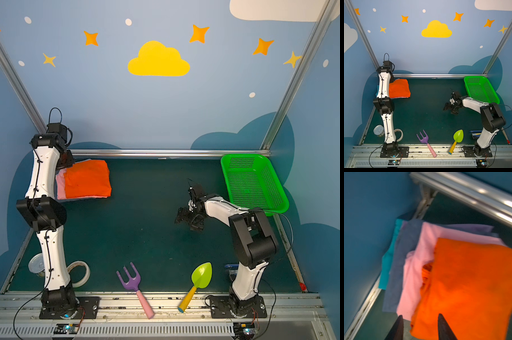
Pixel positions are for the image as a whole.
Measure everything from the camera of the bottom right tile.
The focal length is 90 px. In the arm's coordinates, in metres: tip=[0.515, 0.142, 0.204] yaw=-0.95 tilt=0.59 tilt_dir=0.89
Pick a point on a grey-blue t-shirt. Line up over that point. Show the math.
Grey-blue t-shirt: at (403, 259)
Going straight down, the gripper lands at: (427, 290)
Error right in the picture ≈ -0.058 m
Error up in the picture ≈ 0.060 m
Picture right, in the arm's axes = (cos(yaw), sin(yaw)) = (cos(-0.95), sin(-0.95)) = (0.582, -0.813)
Picture up, in the arm's axes = (-sin(yaw), cos(yaw)) = (0.813, 0.582)
Move = error right * picture right + error up * picture up = -0.058 * (0.582, -0.813) + 0.060 * (0.813, 0.582) = (0.015, 0.082) m
Target = tip + move = (0.515, 0.142) + (0.015, 0.082) = (0.530, 0.224) m
Length of the move = sqrt(0.015^2 + 0.082^2) = 0.083 m
Lined up already (within 0.02 m)? 0.083 >= 0.02, so no
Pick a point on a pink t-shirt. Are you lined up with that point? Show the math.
Pink t-shirt: at (425, 241)
Going straight down, the gripper lands at: (427, 290)
Error right in the picture ≈ -0.003 m
Error up in the picture ≈ 0.089 m
Picture right, in the arm's axes = (cos(yaw), sin(yaw)) = (cos(-0.95), sin(-0.95)) = (0.582, -0.813)
Picture up, in the arm's axes = (-sin(yaw), cos(yaw)) = (0.813, 0.582)
Move = error right * picture right + error up * picture up = -0.003 * (0.582, -0.813) + 0.089 * (0.813, 0.582) = (0.071, 0.054) m
Target = tip + move = (0.515, 0.142) + (0.071, 0.054) = (0.586, 0.196) m
Length of the move = sqrt(0.071^2 + 0.054^2) = 0.089 m
Lined up (within 0.02 m)? 0.089 >= 0.02, so no
